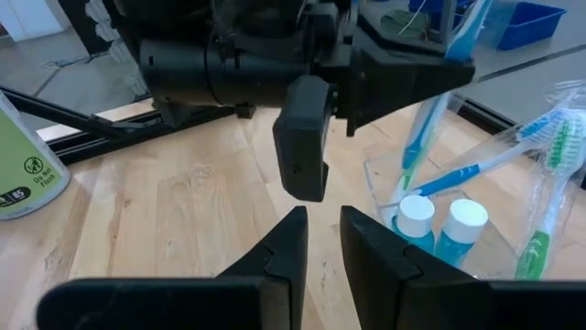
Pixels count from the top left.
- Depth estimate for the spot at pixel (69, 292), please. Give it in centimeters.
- 3.5 cm
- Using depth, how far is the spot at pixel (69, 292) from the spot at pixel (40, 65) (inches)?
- 171.2 in
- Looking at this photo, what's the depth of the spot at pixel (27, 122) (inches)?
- 16.0 in
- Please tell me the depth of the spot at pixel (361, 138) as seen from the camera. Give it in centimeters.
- 42.4 cm
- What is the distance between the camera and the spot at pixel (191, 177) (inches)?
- 16.4 in
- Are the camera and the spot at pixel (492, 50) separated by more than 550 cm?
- No
